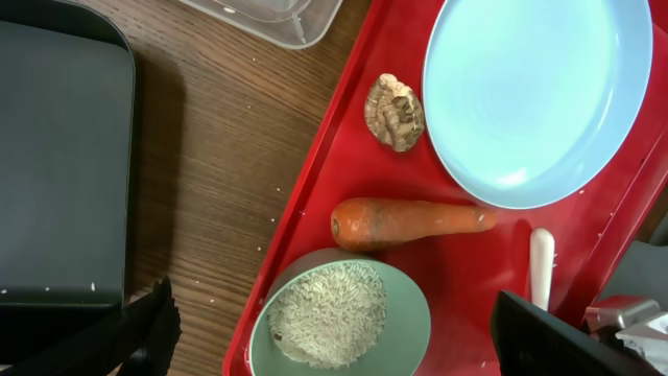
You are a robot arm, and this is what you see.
distance camera point 196,242
Reply in plain English.
Answer:
Point 196,242 lies at roughly 22.7 cm from the camera.
What's the z-distance of point 200,269 from the camera? Reply in plain English.
Answer:
Looking through the camera, point 200,269 is about 23.2 cm away.
Camera-to-point 538,165 range? Reply in plain English.
Answer:
Point 538,165 has a depth from the camera of 27.0 cm.
Find the distance between point 170,165 and the camera. Reply in plain English.
Answer:
Point 170,165 has a depth from the camera of 21.2 cm.
Please tell me the depth of point 148,76 as seen from the camera. Reply in plain English.
Answer:
Point 148,76 is at a depth of 19.8 cm.
From the viewpoint of this shot, is point 566,286 under 20 cm away?
Answer:
nope
How far is point 170,165 to point 200,269? Reply in plain English.
Answer:
The distance from point 170,165 to point 200,269 is 7.4 cm.
Estimate the distance from the camera to point 318,38. Reply in plain English.
Answer:
In camera coordinates, point 318,38 has a depth of 20.3 cm.
